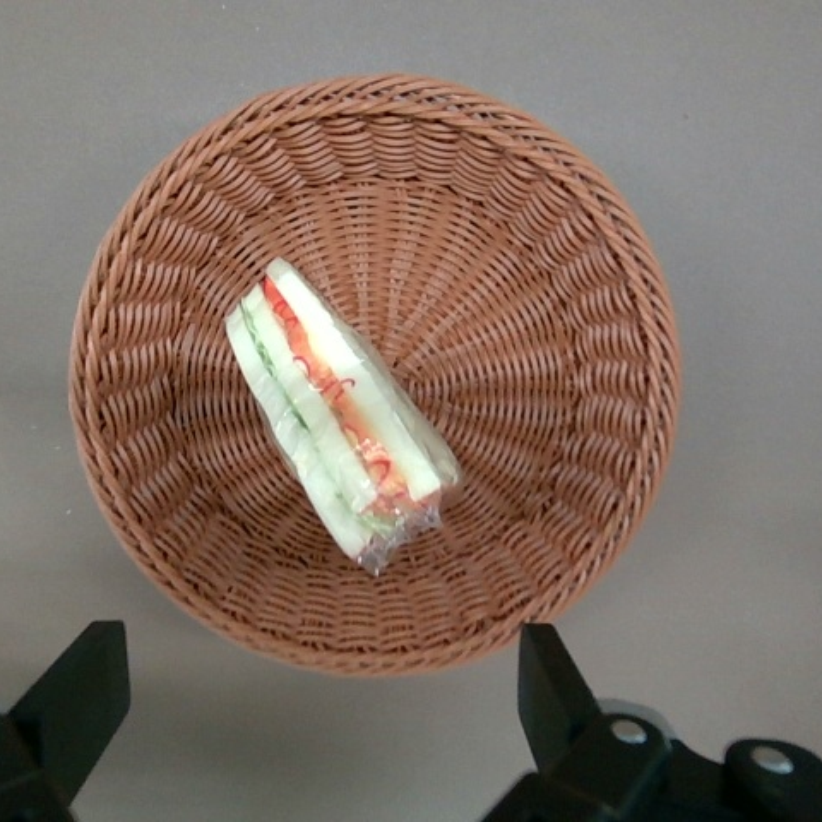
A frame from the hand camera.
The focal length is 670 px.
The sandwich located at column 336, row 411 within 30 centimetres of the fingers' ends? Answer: Yes
